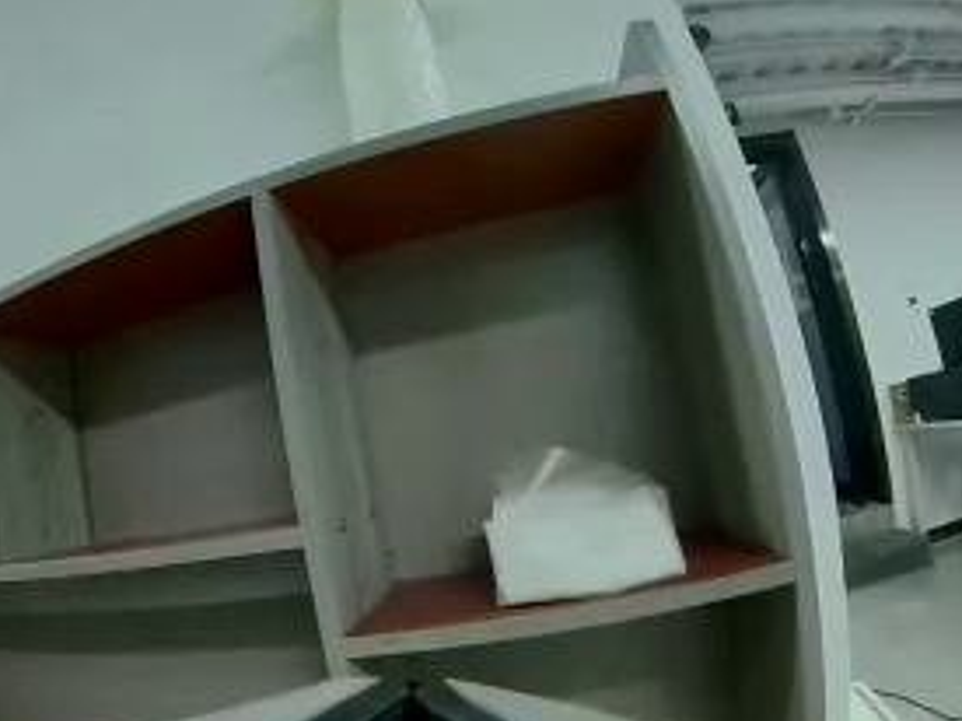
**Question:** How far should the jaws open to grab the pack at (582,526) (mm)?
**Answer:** approx. 102 millimeters

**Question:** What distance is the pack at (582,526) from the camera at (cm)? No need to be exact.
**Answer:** approx. 27 centimeters

